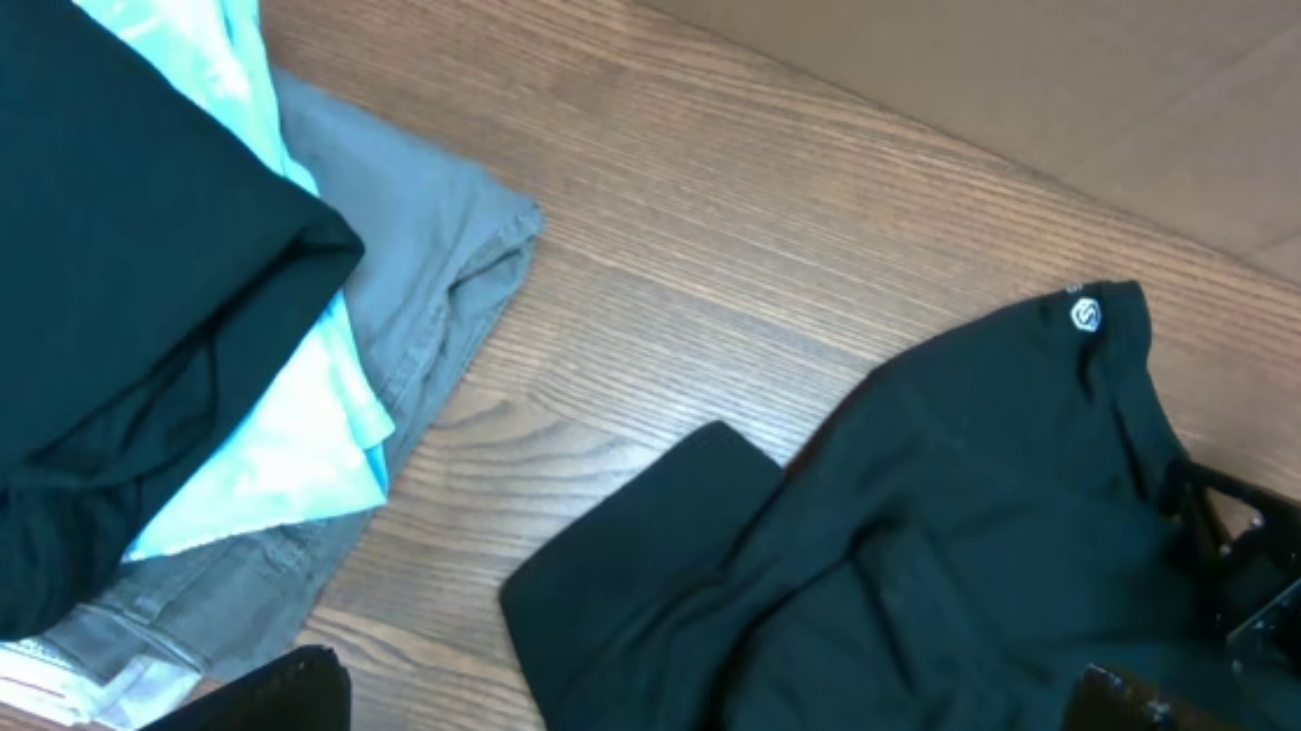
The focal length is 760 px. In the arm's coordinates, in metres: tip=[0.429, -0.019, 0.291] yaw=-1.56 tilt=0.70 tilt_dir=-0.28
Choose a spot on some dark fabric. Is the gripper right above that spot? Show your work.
Dark fabric: at (811, 638)
Spot straight below the gripper: (569, 610)
Error right in the image ≈ 0.122 m
Error up in the image ≈ -0.013 m
Image right, in the arm's axes = (cos(yaw), sin(yaw)) = (cos(-1.56), sin(-1.56)) = (0.011, -1.000)
Image up, in the arm's axes = (-sin(yaw), cos(yaw)) = (1.000, 0.011)
Move = error right × image right + error up × image up = 0.122 × (0.011, -1.000) + (-0.013) × (1.000, 0.011) = (-0.012, -0.122) m
Target = tip + move = (0.429, -0.019) + (-0.012, -0.122) = (0.417, -0.141) m
Distance to move = √((-0.012)² + (-0.122)²) = 0.123 m
Lined up (within 0.02 m)? 0.123 ≥ 0.02, so no
